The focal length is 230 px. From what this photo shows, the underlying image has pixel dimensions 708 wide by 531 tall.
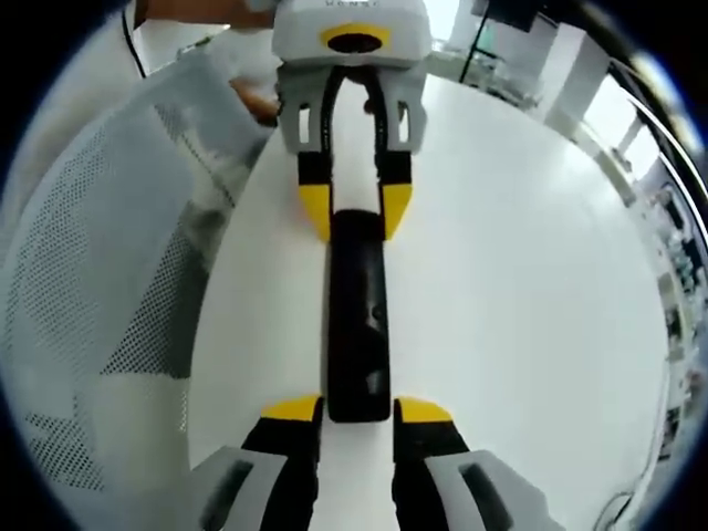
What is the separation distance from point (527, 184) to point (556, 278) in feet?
0.51

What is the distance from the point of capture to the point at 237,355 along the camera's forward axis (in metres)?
0.14

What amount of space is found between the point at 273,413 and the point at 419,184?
0.23 meters

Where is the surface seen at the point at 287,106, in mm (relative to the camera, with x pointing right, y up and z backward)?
(-45, 113, -116)

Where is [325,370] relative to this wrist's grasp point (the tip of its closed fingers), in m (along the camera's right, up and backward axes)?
(-0.031, -0.003, -0.017)

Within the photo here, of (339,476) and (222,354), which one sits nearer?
(339,476)

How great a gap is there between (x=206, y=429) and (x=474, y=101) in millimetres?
716

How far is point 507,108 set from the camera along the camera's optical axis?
418mm

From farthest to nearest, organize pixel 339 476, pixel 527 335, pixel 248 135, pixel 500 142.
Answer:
pixel 500 142 → pixel 248 135 → pixel 527 335 → pixel 339 476

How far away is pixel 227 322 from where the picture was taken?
0.15m

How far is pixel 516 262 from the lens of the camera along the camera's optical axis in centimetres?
19.4

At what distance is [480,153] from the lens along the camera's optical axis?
0.880 ft

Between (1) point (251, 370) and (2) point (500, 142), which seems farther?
(2) point (500, 142)

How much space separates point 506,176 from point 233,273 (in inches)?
13.57

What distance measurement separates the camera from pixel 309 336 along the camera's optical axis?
0.499 ft

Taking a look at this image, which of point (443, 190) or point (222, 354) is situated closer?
point (222, 354)

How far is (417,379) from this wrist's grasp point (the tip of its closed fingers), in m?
0.04

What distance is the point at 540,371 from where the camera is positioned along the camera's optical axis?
15.2cm

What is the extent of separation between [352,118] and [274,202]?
0.607ft

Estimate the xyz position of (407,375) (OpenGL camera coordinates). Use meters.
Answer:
(0.035, -0.064, -0.147)

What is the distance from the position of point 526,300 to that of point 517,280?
0.069ft

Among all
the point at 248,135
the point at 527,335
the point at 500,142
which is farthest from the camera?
the point at 500,142

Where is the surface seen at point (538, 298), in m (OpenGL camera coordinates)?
(0.180, -0.017, -0.181)

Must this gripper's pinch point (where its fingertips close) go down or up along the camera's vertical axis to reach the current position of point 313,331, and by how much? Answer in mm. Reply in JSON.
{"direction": "up", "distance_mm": 21}

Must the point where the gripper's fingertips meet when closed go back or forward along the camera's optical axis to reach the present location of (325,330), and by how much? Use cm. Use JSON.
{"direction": "forward", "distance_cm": 2.8}

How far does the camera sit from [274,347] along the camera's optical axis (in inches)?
5.77

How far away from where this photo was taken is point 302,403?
9.1cm
